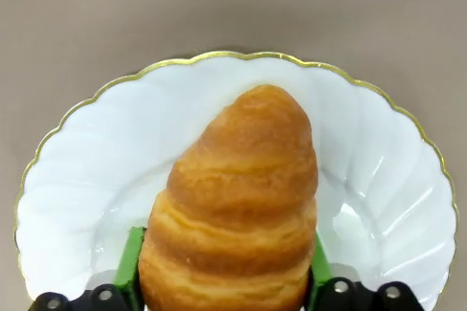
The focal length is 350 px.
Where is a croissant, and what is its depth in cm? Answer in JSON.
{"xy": [226, 255], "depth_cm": 10.4}
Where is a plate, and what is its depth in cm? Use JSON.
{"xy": [96, 174], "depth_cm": 13.7}
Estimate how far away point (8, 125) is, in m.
0.146
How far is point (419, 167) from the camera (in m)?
0.121
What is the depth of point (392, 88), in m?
0.124
